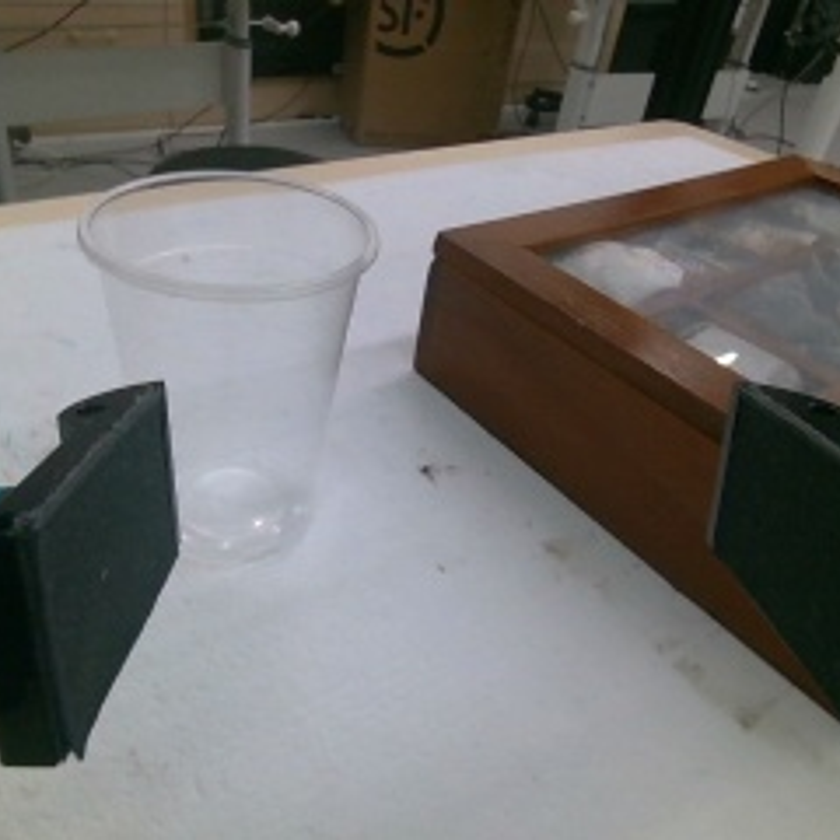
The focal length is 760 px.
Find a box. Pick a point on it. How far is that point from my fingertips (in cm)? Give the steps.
Where the fingertips would meet: at (443, 470), depth ~ 11.4 cm
Box: at (425, 54), depth ~ 261.6 cm
Ahead = object depth - fingertip depth = 261.6 - 11.4 = 250.2 cm
Right of the fingertips ~ 15.1 cm
Down from the fingertips ~ -127.2 cm
Straight-line distance = sqrt(ahead**2 + right**2 + down**2) = sqrt(250.2**2 + 15.1**2 + (-127.2)**2) = 281.1 cm
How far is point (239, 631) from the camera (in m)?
0.204
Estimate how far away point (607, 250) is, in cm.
29.7
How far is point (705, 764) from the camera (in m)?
0.188
